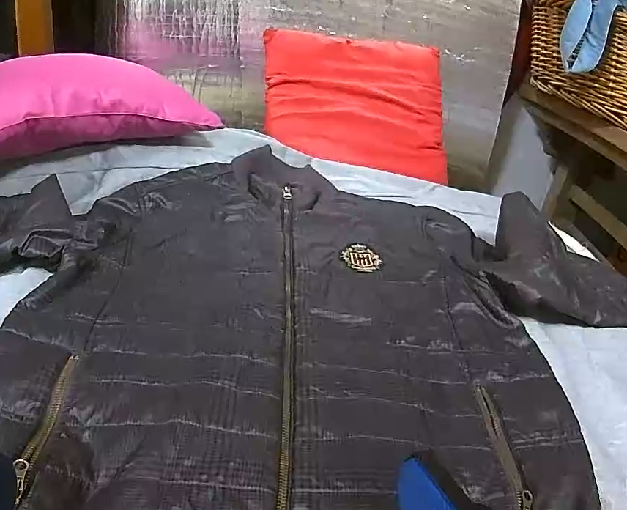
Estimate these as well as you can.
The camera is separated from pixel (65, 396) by 11.2 inches.
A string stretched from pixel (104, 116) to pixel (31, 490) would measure 22.9 inches.
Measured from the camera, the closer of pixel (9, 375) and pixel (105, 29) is pixel (9, 375).
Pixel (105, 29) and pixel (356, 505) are 47.5 inches apart.
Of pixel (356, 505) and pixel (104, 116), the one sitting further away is pixel (104, 116).
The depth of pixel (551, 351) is 17.4 inches.
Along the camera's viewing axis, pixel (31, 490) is 8.3 inches out.
